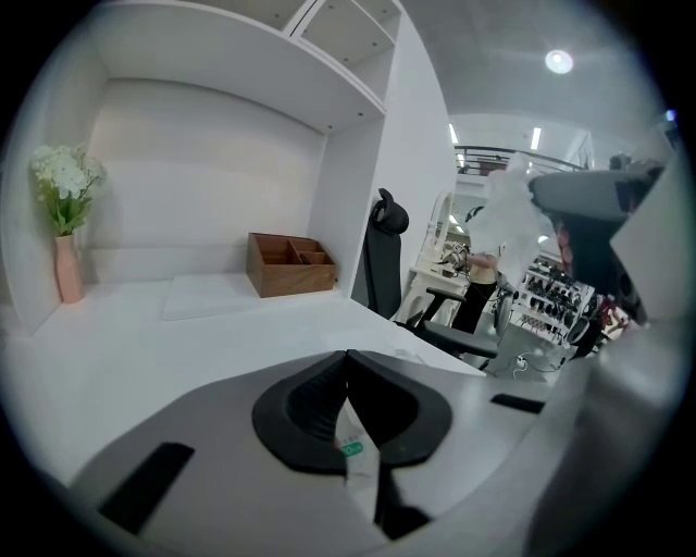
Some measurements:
I'd like the distance from the camera to the surface at column 427, row 140. Use a full sentence.
The camera is separated from the surface at column 427, row 140 by 95.3 cm.
What distance is there between the surface at column 323, row 177 and the surface at column 427, row 140? Use a full sentence.
Measured point to point, the surface at column 323, row 177 and the surface at column 427, row 140 are 108.3 cm apart.
Say the depth of the surface at column 323, row 177. Use a full sentence.
The surface at column 323, row 177 has a depth from the camera of 48.4 cm.
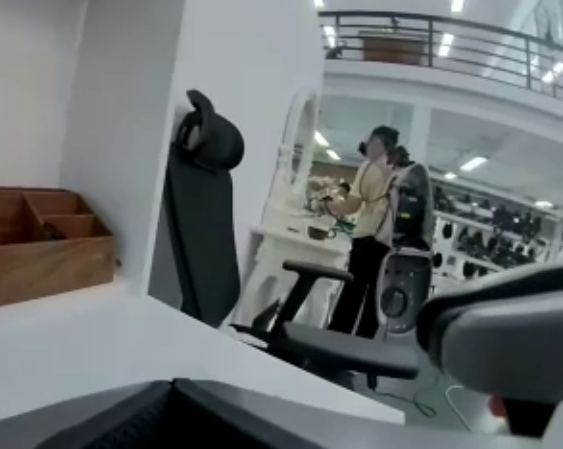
I'd like the distance from the camera to the surface at column 133, row 45. Use a full sentence.
The camera is separated from the surface at column 133, row 45 by 35.4 cm.
What distance is there between the surface at column 412, row 62 and the surface at column 133, row 45? Use a full sentence.
Measured point to point, the surface at column 412, row 62 and the surface at column 133, row 45 are 440.6 cm apart.
Say the depth of the surface at column 319, row 33. Use a full sentence.
The surface at column 319, row 33 has a depth from the camera of 199.7 cm.
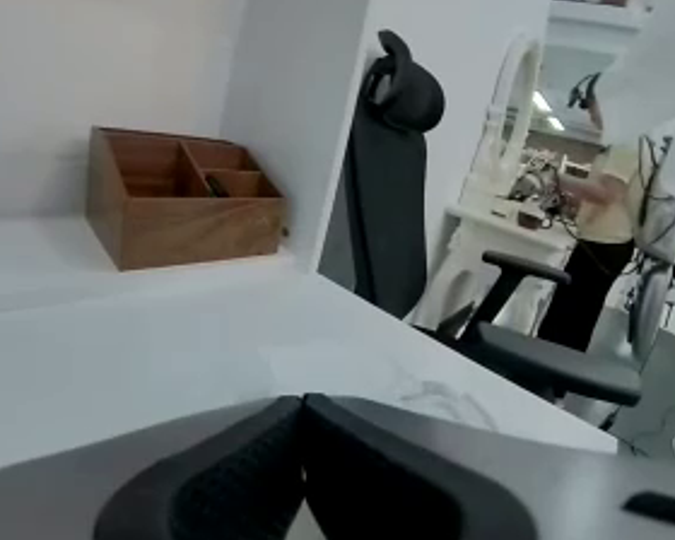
I'd like the distance from the camera to the surface at column 6, row 165. Use a full sentence.
The camera is separated from the surface at column 6, row 165 by 30.9 cm.
What distance is there between the surface at column 167, row 285 and the surface at column 61, row 37? Use a full sentence.
Measured point to point, the surface at column 167, row 285 and the surface at column 61, row 37 are 32.1 cm apart.
Say the depth of the surface at column 61, row 37. Use a full sentence.
The surface at column 61, row 37 has a depth from the camera of 29.7 cm.
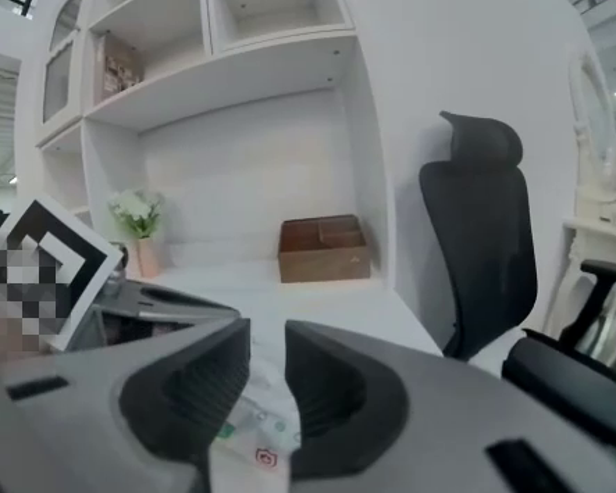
I'd like the distance from the camera to the surface at column 355, row 39. Use a full sentence.
The camera is separated from the surface at column 355, row 39 by 29.2 cm.
What distance is there between the surface at column 345, row 257 and the surface at column 402, row 285? Use a full sentence.
Measured point to point, the surface at column 345, row 257 and the surface at column 402, row 285 are 33.8 cm apart.
Say the depth of the surface at column 346, row 217. Use a full sentence.
The surface at column 346, row 217 has a depth from the camera of 52.9 cm.
